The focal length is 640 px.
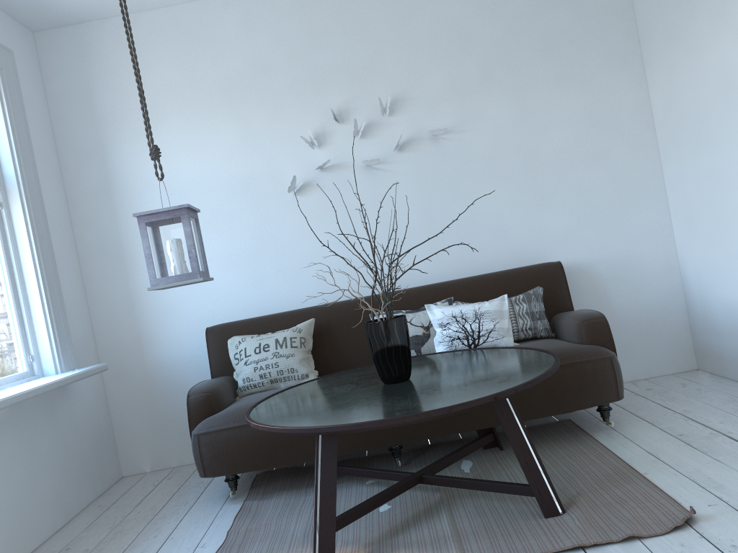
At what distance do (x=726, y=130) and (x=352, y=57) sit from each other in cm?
213

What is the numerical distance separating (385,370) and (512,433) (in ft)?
1.91

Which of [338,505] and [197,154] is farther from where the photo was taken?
[197,154]

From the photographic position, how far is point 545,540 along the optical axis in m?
2.09

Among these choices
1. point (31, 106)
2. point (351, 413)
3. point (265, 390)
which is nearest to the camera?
point (351, 413)

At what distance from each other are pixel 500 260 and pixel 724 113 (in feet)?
4.65

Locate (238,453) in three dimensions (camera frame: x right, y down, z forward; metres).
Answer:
(-0.61, 0.78, 3.01)

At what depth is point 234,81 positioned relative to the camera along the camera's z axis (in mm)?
3939

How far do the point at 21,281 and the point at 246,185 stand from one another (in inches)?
53.5

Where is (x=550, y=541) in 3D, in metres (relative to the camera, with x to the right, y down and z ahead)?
(0.59, 0.82, 2.07)

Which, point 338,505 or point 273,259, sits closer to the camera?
point 338,505

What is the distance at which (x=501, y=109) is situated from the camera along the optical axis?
12.9 ft

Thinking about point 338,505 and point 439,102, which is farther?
point 439,102

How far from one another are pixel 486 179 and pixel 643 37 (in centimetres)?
126

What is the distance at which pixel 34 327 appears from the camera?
336 cm

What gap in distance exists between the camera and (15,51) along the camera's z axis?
3.67 metres

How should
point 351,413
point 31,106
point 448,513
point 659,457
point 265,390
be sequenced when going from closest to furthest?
point 351,413
point 448,513
point 659,457
point 265,390
point 31,106

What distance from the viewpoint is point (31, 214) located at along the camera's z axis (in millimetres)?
3385

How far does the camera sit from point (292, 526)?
2.61m

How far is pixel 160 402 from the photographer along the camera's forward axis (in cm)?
399

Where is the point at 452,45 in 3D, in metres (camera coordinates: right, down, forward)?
(0.51, -1.49, 3.93)

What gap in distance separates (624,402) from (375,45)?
101 inches

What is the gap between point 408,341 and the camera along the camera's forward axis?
2.65 meters
